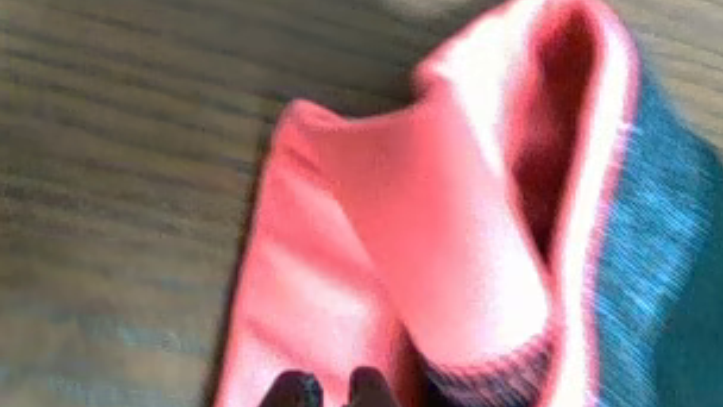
Tell me which of pixel <172, 334> and pixel <412, 27> is more distant from the lens.
Answer:
Pixel <412, 27>.
depth of pixel <41, 396>
Report lengths in centimeters. No need to be exact. Don't use digits.
Answer:
Fourteen centimetres.
How far away does pixel <629, 193> sit from the point where this was shot in centimeters? No need to be exact. Don't use digits.
Answer:
Eighteen centimetres.
Quick check: how far is pixel <629, 193> from pixel <172, 334> in centimeters? No need to be exact. Don't use digits.
Answer:
Ten centimetres.
What's the distance from my viewpoint to pixel <120, 343> in centimeters? No need to be exact. Don't use digits.
Answer:
Fifteen centimetres.
Which of pixel <426, 251> and pixel <360, 115> is the camera farther from?
Answer:
Pixel <360, 115>.
In the actual world, pixel <360, 115> is how far from pixel <426, 251> in centimeters? No need to be exact. Don't use digits.
Answer:
Five centimetres.
